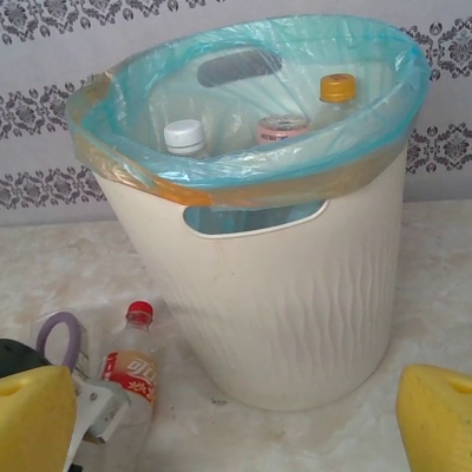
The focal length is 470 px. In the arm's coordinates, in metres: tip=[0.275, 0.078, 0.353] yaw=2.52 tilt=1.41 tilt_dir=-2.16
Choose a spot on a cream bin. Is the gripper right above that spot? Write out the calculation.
Cream bin: at (292, 280)
Where the gripper would land: below the image
Offset right in the image ≈ 0.009 m
Offset up in the image ≈ 0.178 m
Image right, in the arm's axes = (cos(yaw), sin(yaw)) = (cos(2.52), sin(2.52)) = (-0.813, 0.582)
Image up, in the arm's axes = (-sin(yaw), cos(yaw)) = (-0.582, -0.813)
Move = offset right × image right + offset up × image up = 0.009 × (-0.813, 0.582) + 0.178 × (-0.582, -0.813) = (-0.111, -0.139) m
New position = tip + move = (0.275, 0.078) + (-0.111, -0.139) = (0.164, -0.061) m
Distance to move = √((-0.111)² + (-0.139)²) = 0.178 m
Lined up (within 0.02 m)? 0.178 ≥ 0.02, so no
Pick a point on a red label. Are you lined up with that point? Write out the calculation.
Red label: at (132, 367)
Where the gripper would land: below the image
Offset right in the image ≈ -0.171 m
Offset up in the image ≈ 0.240 m
Image right, in the arm's axes = (cos(yaw), sin(yaw)) = (cos(2.52), sin(2.52)) = (-0.813, 0.582)
Image up, in the arm's axes = (-sin(yaw), cos(yaw)) = (-0.582, -0.813)
Move = offset right × image right + offset up × image up = -0.171 × (-0.813, 0.582) + 0.240 × (-0.582, -0.813) = (-0.001, -0.295) m
New position = tip + move = (0.275, 0.078) + (-0.001, -0.295) = (0.274, -0.217) m
Distance to move = √((-0.001)² + (-0.295)²) = 0.295 m
Lined up (within 0.02 m)? 0.295 ≥ 0.02, so no
